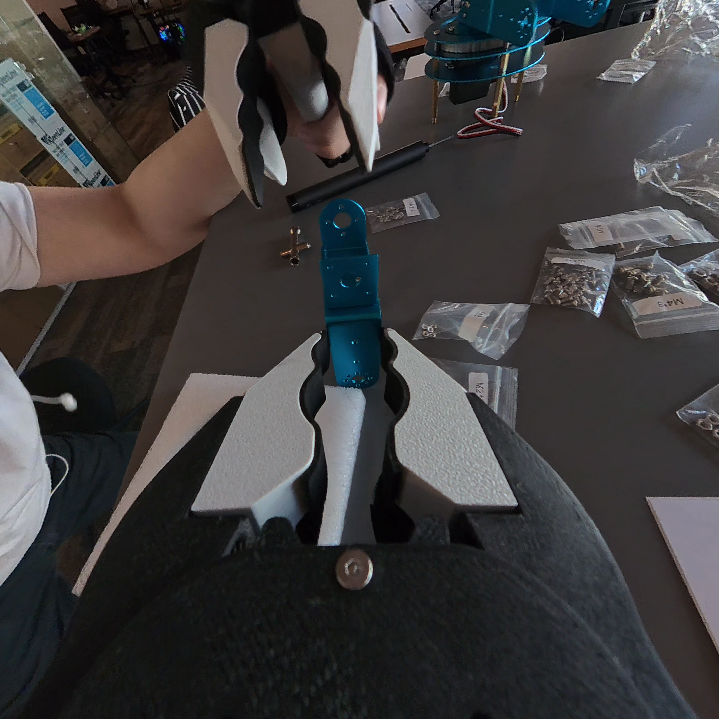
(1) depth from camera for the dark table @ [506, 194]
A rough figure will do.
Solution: Roughly 27 centimetres
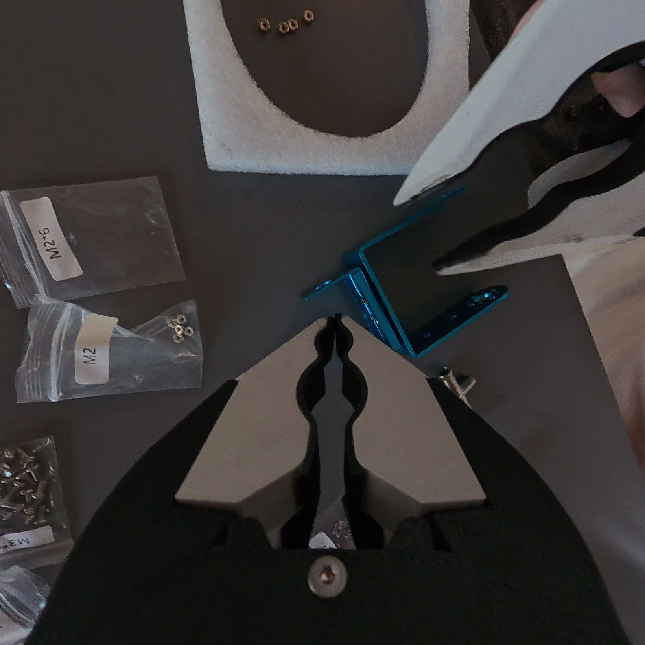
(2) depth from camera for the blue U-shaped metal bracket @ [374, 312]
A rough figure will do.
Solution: Roughly 15 centimetres
